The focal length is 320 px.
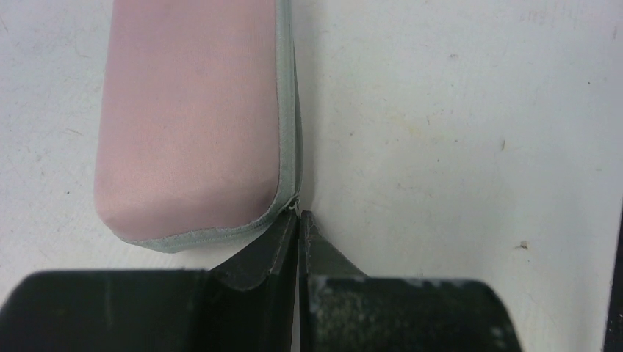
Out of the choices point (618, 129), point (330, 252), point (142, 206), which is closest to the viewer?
point (330, 252)

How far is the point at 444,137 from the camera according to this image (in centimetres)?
16.2

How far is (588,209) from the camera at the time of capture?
0.146 m

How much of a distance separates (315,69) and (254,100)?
0.074 meters

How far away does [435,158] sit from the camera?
0.523 ft

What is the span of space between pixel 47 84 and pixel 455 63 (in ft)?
0.799

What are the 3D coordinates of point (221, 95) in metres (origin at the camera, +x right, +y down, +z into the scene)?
(-0.034, -0.032, 0.121)

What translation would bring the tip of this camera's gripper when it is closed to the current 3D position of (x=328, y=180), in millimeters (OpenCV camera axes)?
(14, -17, 11)

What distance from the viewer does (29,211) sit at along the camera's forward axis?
0.168 meters

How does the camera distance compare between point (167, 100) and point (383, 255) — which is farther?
point (383, 255)

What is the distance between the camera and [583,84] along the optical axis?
16.6cm

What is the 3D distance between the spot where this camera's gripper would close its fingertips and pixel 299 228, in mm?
21

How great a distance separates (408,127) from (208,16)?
10.8cm

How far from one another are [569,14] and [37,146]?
0.315 meters

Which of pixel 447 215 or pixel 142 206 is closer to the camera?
pixel 142 206

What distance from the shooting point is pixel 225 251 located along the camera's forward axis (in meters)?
0.152

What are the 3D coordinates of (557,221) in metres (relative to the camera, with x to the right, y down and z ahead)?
(0.115, 0.019, 0.145)

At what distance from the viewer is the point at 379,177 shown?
0.521ft

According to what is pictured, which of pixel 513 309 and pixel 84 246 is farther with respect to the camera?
pixel 84 246

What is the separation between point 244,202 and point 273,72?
51 millimetres

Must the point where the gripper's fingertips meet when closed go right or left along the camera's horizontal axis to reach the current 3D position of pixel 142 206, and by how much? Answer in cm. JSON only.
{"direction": "left", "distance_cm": 5.6}

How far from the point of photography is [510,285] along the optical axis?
5.46 inches

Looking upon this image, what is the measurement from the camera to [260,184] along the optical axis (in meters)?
0.116

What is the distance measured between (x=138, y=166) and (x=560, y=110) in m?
0.201

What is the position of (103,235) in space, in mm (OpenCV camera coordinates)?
(-105, 28, 160)

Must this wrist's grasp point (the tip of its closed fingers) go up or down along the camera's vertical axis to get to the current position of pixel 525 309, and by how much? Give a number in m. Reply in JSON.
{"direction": "down", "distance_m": 0.039}

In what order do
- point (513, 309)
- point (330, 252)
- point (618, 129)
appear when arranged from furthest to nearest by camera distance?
point (618, 129) → point (513, 309) → point (330, 252)
